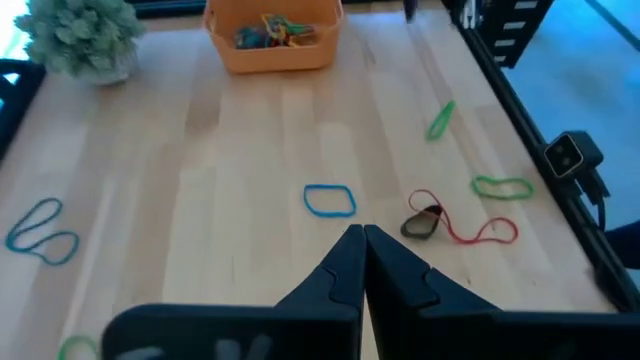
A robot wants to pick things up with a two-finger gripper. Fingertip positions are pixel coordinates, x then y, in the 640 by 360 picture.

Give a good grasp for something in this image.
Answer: [[411, 209], [437, 244]]

